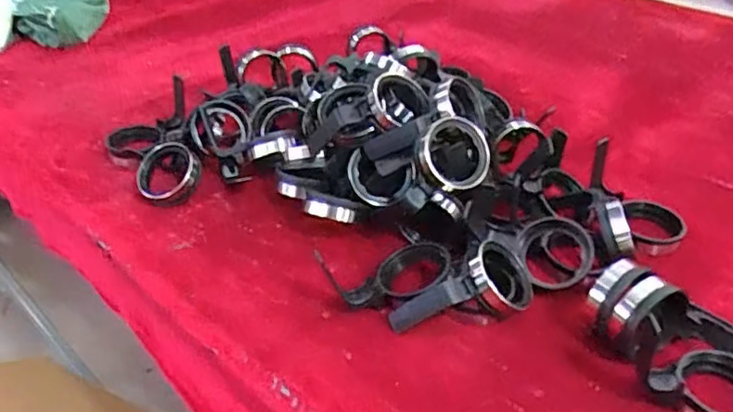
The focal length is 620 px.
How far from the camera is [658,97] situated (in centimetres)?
95.4

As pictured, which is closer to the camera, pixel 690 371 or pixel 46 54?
pixel 690 371

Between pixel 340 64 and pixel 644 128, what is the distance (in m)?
0.444

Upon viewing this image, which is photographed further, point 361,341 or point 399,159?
point 399,159

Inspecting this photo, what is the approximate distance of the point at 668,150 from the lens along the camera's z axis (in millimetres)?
827

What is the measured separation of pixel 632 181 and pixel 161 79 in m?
0.715

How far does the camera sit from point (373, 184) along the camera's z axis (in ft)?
2.138

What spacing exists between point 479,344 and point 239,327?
0.213m

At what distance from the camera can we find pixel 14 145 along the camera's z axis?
859mm

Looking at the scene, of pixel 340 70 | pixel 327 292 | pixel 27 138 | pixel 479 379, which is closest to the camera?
pixel 479 379

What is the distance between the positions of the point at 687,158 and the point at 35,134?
0.887 meters

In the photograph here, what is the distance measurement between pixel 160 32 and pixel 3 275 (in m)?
0.872

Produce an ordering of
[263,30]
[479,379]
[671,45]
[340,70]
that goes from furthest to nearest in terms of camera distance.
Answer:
[263,30] → [671,45] → [340,70] → [479,379]

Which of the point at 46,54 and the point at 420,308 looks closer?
the point at 420,308

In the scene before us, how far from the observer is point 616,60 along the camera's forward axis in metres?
1.086

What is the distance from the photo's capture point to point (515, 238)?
62.2 centimetres

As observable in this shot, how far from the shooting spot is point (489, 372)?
52.0 cm

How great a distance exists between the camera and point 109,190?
0.750m

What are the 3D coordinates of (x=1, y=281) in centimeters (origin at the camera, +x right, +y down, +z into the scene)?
(-101.8, 21.1, 172.7)

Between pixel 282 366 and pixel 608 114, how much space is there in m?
0.620

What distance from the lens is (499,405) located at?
0.494m

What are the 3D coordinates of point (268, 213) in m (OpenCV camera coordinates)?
(-0.111, 0.009, 0.701)

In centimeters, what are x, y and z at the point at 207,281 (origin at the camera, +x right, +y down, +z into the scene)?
(-15.9, 7.6, 62.0)
